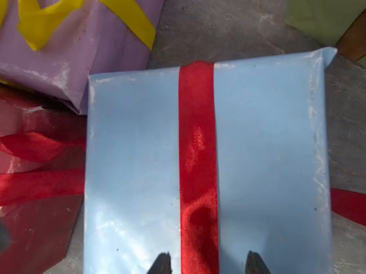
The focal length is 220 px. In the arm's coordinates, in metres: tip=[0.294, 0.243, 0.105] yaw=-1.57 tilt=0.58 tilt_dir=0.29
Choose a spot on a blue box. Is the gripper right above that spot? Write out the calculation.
Blue box: at (134, 172)
Going straight down, the gripper lands at: (212, 254)
Gap right in the image ≈ -0.044 m
Gap up in the image ≈ 0.037 m
Image right, in the arm's axes = (cos(yaw), sin(yaw)) = (cos(-1.57), sin(-1.57)) = (0.001, -1.000)
Image up, in the arm's axes = (-sin(yaw), cos(yaw)) = (1.000, 0.001)
Move = gap right * image right + gap up * image up = -0.044 * (0.001, -1.000) + 0.037 * (1.000, 0.001) = (0.037, 0.044) m
Goal = tip + move = (0.294, 0.243) + (0.037, 0.044) = (0.331, 0.287) m
Distance to move = sqrt(0.037^2 + 0.044^2) = 0.057 m
Lined up (within 0.02 m)? 0.057 >= 0.02, so no
